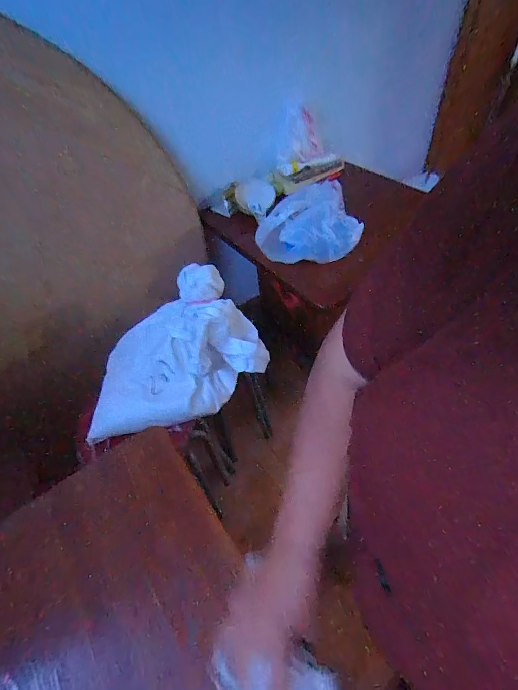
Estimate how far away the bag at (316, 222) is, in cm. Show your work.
Edge pixels: (257, 229), (364, 229)
Real size ≈ 29.5 cm
Size in the image = 364 - 257 = 107 px
Focal length ≈ 340 px
Depth = focal length · real size / size in the image = 340 · 29.5 / 107 = 93.7 cm
